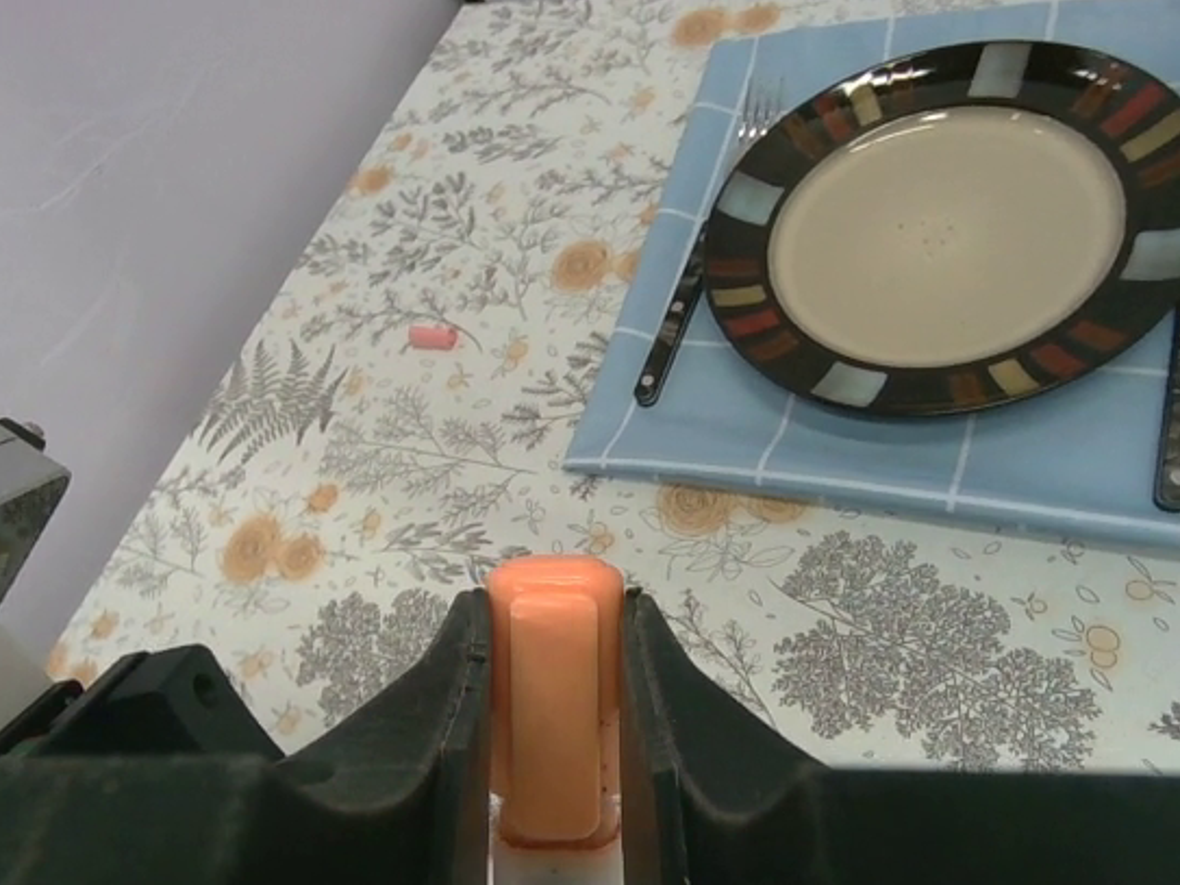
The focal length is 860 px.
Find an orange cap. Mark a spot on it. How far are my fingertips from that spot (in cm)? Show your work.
Where the fingertips would meet: pixel (564, 617), depth ≈ 14.9 cm
Orange cap: pixel (555, 605), depth ≈ 13.5 cm
Ahead = object depth - fingertip depth = 13.5 - 14.9 = -1.4 cm
Right of the fingertips ≈ -0.1 cm
Down from the fingertips ≈ -0.4 cm
Distance = √(ahead² + right² + down²) = √((-1.4)² + (-0.1)² + (-0.4)²) = 1.5 cm
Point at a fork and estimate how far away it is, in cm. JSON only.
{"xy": [761, 105], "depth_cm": 50.2}
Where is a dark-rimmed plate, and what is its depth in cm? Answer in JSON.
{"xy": [955, 231], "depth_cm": 41.0}
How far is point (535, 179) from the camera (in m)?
0.569
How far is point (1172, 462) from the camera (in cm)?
32.7
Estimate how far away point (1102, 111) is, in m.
0.395
